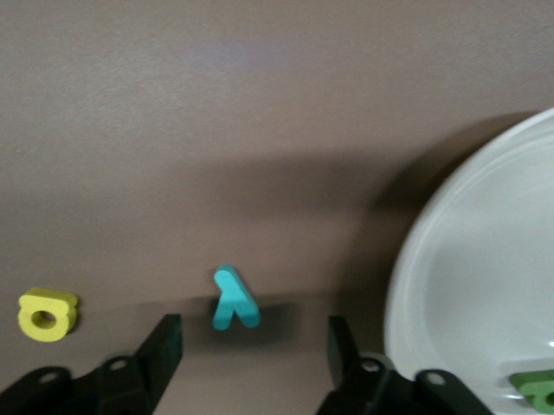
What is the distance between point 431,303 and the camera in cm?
17.0

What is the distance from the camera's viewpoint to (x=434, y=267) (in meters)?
0.16

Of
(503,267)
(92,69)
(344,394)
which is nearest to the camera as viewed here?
(344,394)

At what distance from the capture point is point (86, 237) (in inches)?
6.48

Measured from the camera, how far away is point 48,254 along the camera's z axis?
166 millimetres

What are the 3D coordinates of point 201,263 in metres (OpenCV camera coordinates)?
(-0.039, 0.028, 0.169)

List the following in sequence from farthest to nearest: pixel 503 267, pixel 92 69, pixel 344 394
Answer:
pixel 503 267 → pixel 92 69 → pixel 344 394

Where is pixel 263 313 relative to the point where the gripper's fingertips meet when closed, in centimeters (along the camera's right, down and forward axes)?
(0.3, -0.5, 1.2)

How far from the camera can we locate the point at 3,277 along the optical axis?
16.8 cm

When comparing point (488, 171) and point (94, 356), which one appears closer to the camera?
point (488, 171)

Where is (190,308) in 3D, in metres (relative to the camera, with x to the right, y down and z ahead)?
(-0.046, 0.052, 0.174)

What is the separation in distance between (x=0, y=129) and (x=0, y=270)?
7.0 cm

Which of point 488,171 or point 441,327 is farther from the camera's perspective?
point 441,327

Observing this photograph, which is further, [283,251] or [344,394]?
[283,251]

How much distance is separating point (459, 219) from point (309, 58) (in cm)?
10.3

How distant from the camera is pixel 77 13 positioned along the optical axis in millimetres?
144

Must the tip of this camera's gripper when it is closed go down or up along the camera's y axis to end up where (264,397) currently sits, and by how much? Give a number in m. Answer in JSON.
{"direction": "down", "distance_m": 0.046}

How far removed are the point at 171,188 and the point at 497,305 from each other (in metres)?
0.18

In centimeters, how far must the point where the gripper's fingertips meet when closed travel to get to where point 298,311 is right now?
2.5

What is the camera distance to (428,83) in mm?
154

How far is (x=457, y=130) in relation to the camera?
0.16 meters

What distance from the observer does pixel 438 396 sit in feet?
0.31

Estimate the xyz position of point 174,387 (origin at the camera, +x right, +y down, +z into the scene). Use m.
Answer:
(-0.058, 0.099, 0.184)

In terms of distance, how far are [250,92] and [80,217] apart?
103 millimetres

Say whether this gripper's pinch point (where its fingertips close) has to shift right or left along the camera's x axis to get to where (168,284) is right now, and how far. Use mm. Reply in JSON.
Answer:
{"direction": "left", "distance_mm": 46}

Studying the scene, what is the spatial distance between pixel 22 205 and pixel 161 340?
0.10 m

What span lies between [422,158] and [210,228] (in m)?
0.11
